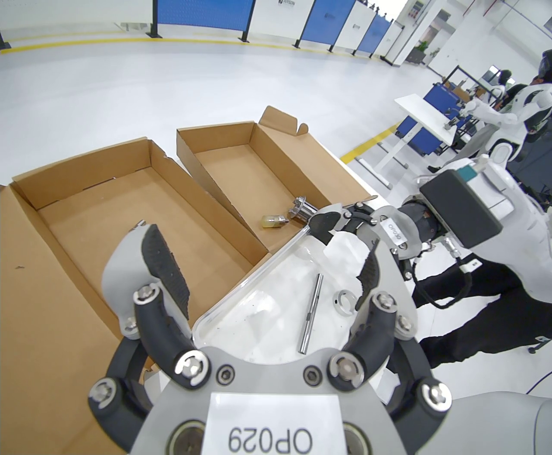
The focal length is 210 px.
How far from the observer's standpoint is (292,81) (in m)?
2.709

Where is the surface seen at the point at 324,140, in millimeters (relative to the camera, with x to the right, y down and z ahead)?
(591, -973, 2152)

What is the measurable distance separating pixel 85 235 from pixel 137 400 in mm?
339

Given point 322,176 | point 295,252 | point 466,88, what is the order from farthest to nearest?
point 466,88 > point 322,176 > point 295,252

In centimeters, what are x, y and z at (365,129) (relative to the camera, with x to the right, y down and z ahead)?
(130.1, -137.2, 270.0)

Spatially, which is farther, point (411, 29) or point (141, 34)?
point (411, 29)

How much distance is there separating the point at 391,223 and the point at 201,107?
1951 mm

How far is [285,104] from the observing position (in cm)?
228.3

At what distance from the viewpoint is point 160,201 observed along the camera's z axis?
1.256 ft

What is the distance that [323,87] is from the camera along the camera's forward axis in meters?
2.983

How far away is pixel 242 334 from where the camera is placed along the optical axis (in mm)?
308

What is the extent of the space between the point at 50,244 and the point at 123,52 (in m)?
2.530

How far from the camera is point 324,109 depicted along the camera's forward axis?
2587 mm

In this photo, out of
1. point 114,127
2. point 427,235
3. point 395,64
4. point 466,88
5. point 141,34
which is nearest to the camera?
point 427,235

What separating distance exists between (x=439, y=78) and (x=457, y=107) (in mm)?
4826

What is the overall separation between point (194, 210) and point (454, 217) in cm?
38.0

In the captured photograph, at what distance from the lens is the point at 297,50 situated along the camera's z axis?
356.1 cm

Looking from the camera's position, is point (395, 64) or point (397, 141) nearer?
point (397, 141)

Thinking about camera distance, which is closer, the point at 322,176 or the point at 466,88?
the point at 322,176

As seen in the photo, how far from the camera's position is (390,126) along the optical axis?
10.183 ft

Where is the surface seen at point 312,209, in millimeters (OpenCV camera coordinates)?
(98, -50, 453)

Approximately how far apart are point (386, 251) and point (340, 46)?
5.984 metres

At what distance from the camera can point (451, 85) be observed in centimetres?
249.9
